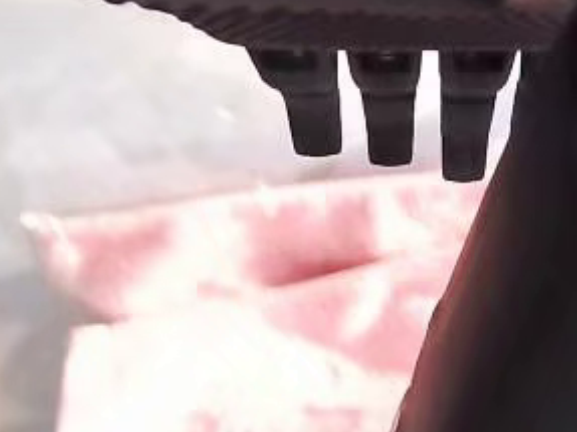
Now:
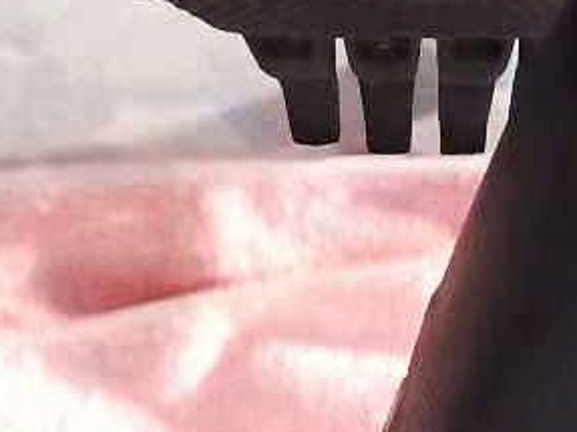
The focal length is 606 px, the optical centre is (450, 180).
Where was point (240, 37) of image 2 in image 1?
moved
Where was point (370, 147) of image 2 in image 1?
on the gripper
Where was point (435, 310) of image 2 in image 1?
on the gripper
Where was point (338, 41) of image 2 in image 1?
on the gripper
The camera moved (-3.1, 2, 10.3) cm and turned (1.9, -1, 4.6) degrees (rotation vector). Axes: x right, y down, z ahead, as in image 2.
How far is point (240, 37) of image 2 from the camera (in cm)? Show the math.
In image 1: it moved, so can't triangulate
Depth ≈ 5.3 cm
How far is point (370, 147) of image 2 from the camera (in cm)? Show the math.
In image 1: it moves with the camera, so can't triangulate
Depth ≈ 6.1 cm
